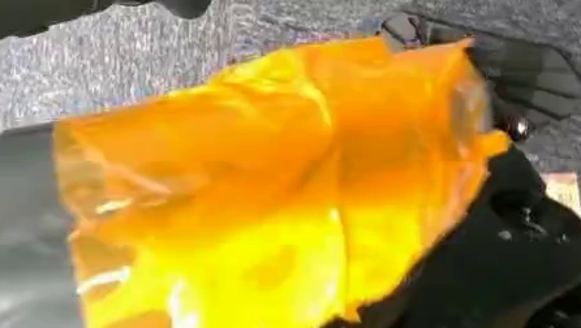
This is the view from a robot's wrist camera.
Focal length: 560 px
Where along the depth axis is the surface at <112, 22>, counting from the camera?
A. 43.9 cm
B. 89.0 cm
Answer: B. 89.0 cm
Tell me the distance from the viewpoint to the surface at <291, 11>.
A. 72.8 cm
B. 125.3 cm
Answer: A. 72.8 cm
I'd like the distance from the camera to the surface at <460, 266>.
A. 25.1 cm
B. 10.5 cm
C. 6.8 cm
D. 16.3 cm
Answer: A. 25.1 cm
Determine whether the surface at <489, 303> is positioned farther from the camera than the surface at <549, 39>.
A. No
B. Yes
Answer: A. No
